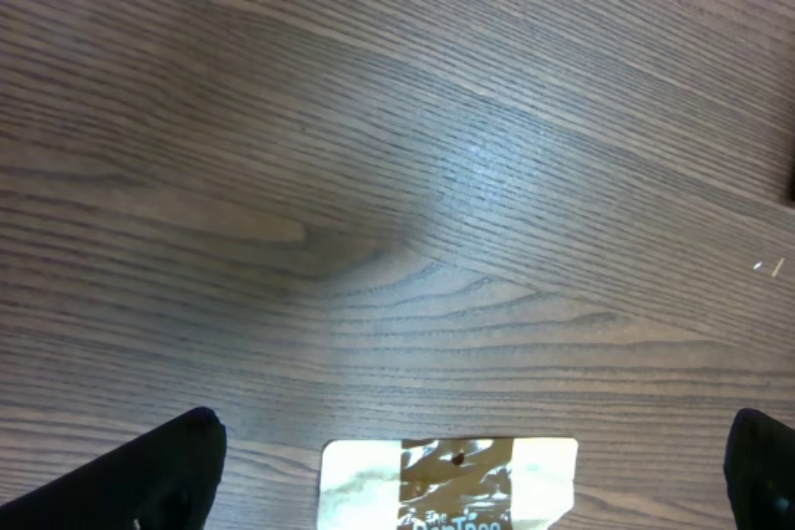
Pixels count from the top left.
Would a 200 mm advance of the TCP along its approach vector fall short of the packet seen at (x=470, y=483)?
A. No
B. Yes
A. No
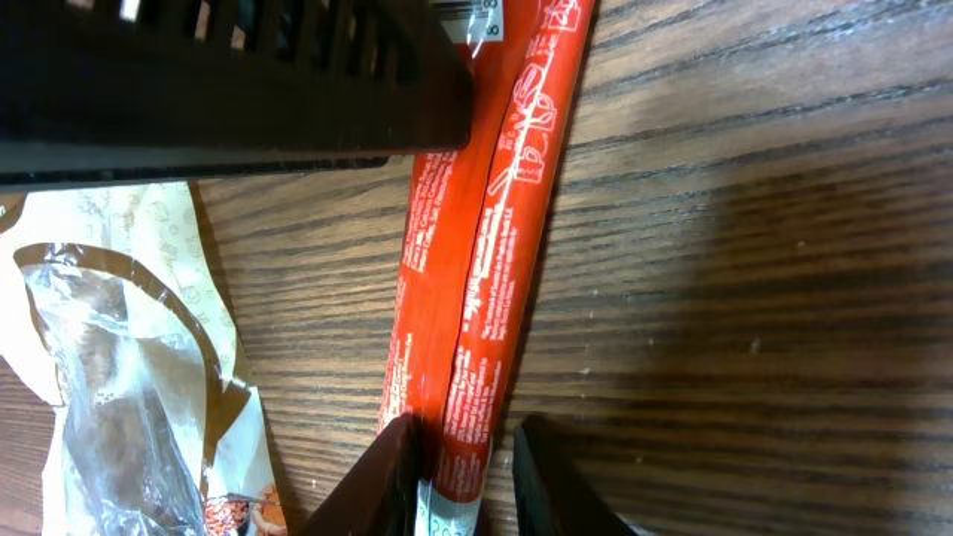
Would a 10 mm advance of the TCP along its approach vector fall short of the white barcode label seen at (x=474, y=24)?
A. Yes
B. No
A. Yes
